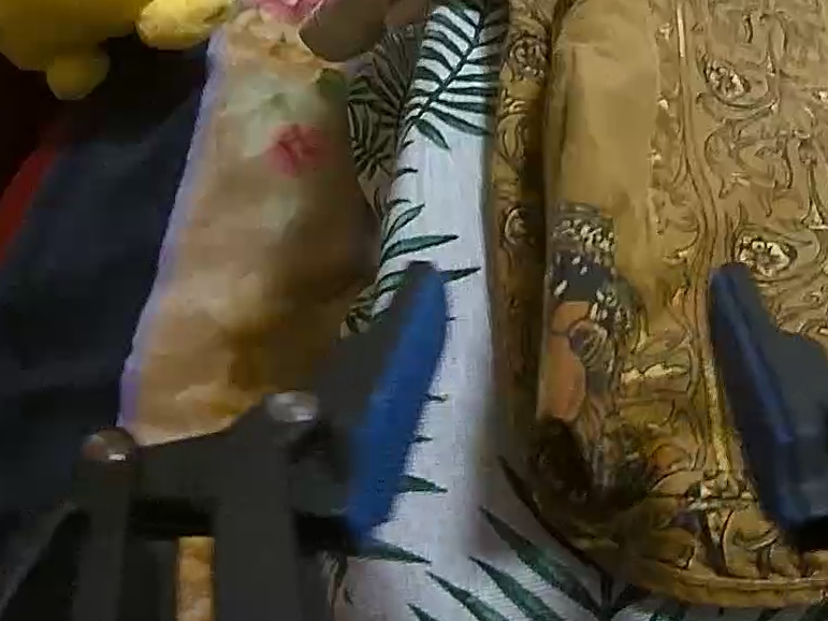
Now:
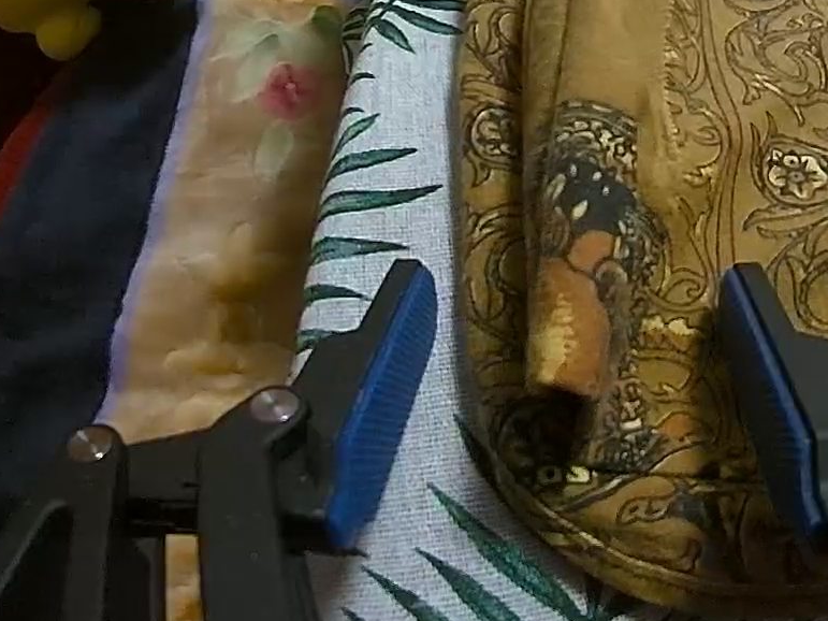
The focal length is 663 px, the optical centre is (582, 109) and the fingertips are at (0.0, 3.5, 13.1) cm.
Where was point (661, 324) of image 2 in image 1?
[638, 374]
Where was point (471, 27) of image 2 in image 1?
[501, 135]
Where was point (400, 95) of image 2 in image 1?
[441, 188]
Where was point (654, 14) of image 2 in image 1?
[638, 126]
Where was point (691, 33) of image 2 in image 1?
[674, 138]
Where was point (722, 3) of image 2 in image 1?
[702, 111]
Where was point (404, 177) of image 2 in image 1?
[448, 260]
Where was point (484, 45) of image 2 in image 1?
[512, 152]
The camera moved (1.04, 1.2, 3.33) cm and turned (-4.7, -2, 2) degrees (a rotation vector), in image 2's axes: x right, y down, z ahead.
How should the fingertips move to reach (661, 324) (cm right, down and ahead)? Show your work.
In image 1: (638, 374)
Lens distortion: too large to triangulate
Depth by eye: about 11.0 cm
Right of the camera: about 1.4 cm
Down from the camera: about 3.7 cm
Offset = (right, down, depth) - fingertips = (1.4, 3.7, 11.0) - (0.0, 3.5, 13.1) = (1.4, 0.2, -2.1) cm
Would closing now pinch that exact spot? yes
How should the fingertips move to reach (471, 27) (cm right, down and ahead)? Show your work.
In image 1: (501, 135)
Lens distortion: small
Corrected for the turn = (501, 135) rotated by (4.7, 2, -2) degrees = (524, 83)
Disparity in y = 83 - 27 = 56 px
Pixels from centre = 83 - 109 = -26 px
Depth = (focal length * move down - pixels from centre * move ahead) / disparity = (663 * 1.2 - (-26) * 3.33) / 56 = (795.6 - (-86.58)) / 56 = 882.18 / 56 = 15.8 cm
Right of the camera = (x - centre x) * depth / focal length = (471 - 582) * 15.8 / 663 = -2.6 cm
Down from the camera = (y - centre y) * depth / focal length = (27 - 109) * 15.8 / 663 = -2.0 cm
Offset = (right, down, depth) - fingertips = (-2.6, -2.0, 15.8) - (0.0, 3.5, 13.1) = (-2.6, -5.5, 2.7) cm
Would closing now pinch that exact spot? no
